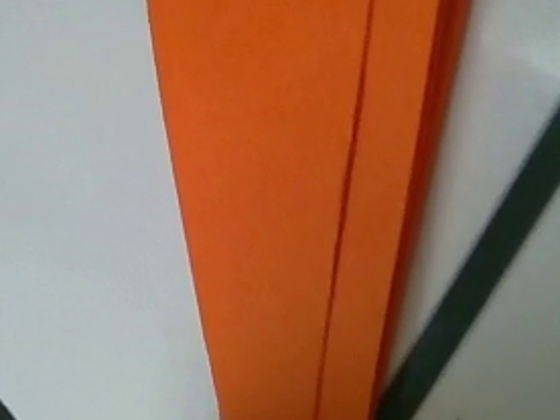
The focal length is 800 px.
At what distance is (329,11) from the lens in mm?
79

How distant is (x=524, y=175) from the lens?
75 millimetres

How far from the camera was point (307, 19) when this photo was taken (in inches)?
3.17

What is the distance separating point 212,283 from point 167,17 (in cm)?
3.1

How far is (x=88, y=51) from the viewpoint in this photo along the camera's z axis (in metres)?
0.107

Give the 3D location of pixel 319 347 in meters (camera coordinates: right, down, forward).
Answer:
(0.004, 0.014, 0.083)

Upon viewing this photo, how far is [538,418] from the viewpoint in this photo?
2.97 inches

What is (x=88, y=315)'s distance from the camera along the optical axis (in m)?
0.109

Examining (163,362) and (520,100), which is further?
(163,362)

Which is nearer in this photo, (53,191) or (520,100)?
(520,100)

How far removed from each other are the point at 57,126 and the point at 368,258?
0.053m

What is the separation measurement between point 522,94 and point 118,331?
0.060 m

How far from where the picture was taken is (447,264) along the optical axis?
0.260 feet

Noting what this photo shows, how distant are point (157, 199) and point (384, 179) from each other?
0.034 meters

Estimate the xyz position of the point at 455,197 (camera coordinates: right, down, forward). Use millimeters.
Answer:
(16, -1, 79)

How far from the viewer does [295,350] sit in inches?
3.33

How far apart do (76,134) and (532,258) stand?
0.063 m

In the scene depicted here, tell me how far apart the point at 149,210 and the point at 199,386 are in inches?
0.91

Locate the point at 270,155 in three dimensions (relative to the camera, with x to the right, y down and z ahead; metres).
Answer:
(-0.001, -0.006, 0.084)

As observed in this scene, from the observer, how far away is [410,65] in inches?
2.99
